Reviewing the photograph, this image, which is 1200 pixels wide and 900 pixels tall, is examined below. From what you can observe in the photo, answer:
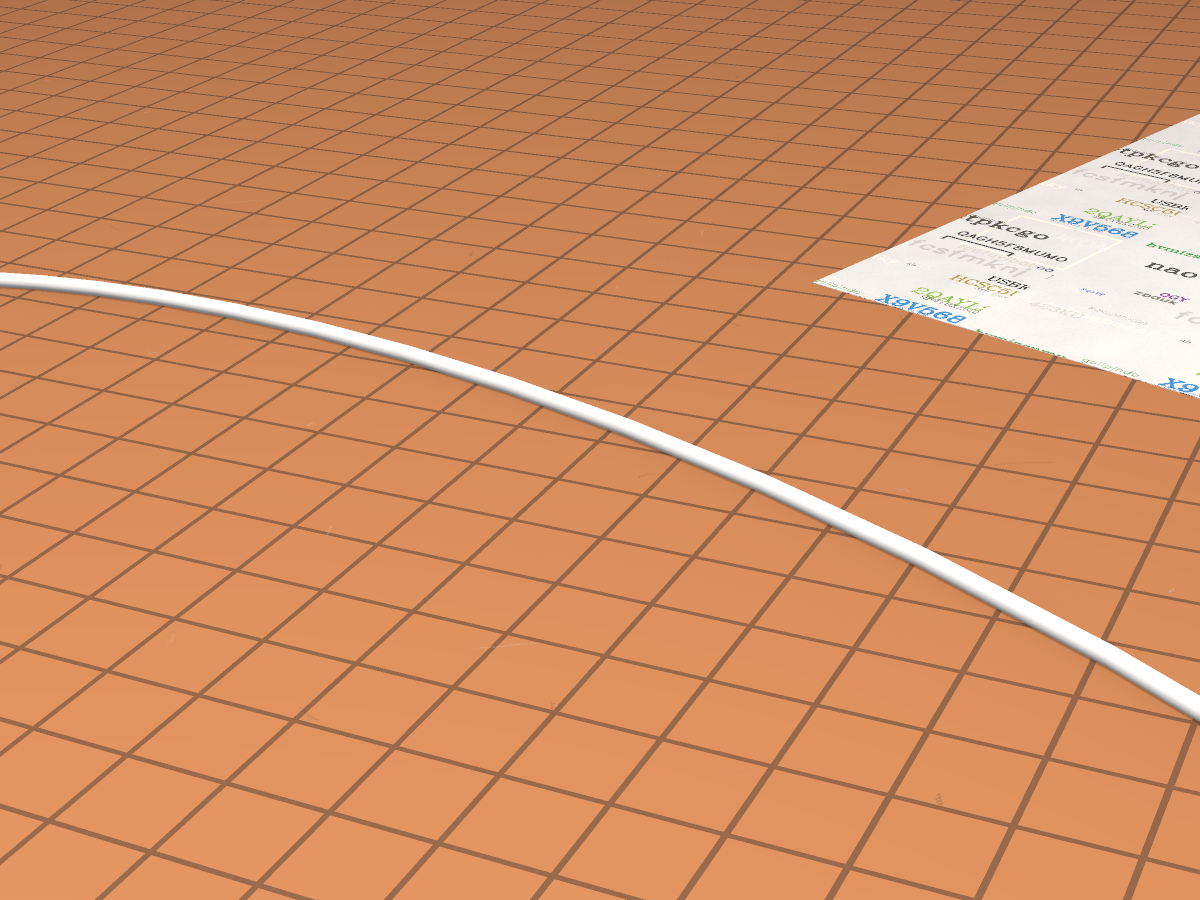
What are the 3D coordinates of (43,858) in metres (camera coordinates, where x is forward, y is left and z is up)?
(0.340, 0.094, -0.069)

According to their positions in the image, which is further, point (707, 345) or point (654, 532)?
point (707, 345)

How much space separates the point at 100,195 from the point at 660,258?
0.643ft

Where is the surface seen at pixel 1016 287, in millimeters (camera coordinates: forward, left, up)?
(564, -117, 46)

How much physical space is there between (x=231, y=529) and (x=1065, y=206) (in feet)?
0.99

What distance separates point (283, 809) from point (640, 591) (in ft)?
0.32

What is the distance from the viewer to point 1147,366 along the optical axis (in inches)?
20.16

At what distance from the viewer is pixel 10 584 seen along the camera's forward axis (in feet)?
1.40

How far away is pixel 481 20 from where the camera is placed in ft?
2.83

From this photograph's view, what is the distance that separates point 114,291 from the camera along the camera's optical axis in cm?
57.2

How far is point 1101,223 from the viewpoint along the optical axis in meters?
0.61

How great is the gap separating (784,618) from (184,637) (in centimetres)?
12.1

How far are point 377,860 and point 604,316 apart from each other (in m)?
0.24

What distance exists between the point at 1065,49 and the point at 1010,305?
0.911 ft

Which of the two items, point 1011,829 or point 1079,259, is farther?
point 1079,259

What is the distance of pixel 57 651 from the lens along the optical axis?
401 millimetres

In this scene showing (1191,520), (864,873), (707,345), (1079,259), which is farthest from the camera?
(1079,259)

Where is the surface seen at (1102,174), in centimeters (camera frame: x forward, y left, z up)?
(65.1, -16.3, 8.9)

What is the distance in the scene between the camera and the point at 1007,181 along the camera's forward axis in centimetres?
64.8

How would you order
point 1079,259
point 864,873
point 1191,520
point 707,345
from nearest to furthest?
point 864,873
point 1191,520
point 707,345
point 1079,259

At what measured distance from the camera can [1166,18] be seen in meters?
0.83

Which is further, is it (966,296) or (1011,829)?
(966,296)

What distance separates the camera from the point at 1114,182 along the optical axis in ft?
2.11
